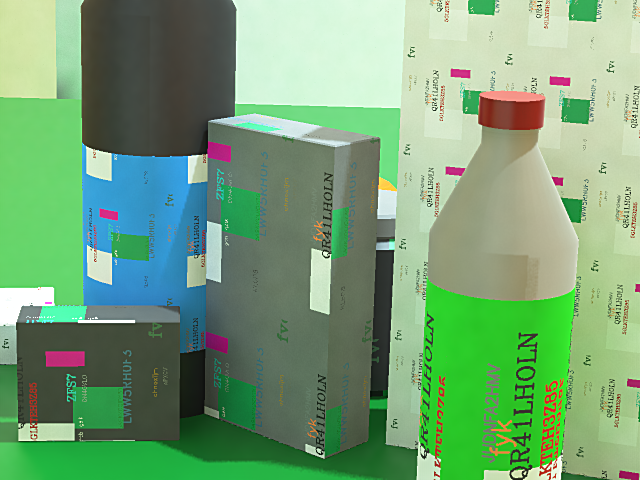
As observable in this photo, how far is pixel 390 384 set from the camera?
83.2cm

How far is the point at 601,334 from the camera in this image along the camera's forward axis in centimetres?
78.6

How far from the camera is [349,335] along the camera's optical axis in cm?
81.4

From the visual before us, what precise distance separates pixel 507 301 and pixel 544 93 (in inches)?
5.60

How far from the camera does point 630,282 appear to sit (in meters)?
0.775

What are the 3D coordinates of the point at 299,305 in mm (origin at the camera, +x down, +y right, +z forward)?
(35, -11, 811)

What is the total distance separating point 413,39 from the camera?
783mm

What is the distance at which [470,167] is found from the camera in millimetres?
689

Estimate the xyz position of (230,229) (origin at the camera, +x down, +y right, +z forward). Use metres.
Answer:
(-0.006, -0.050, 0.837)

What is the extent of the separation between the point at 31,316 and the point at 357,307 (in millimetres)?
178

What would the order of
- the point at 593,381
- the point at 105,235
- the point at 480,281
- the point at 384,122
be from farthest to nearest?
the point at 384,122
the point at 105,235
the point at 593,381
the point at 480,281

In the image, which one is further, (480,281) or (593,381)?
(593,381)

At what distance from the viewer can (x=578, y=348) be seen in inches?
31.19

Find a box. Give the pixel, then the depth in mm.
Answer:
(98, 373), 824 mm

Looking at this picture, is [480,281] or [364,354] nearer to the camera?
[480,281]

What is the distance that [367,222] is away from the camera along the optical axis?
80.7 centimetres

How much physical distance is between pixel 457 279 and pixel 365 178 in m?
0.135

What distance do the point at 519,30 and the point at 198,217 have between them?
8.31 inches
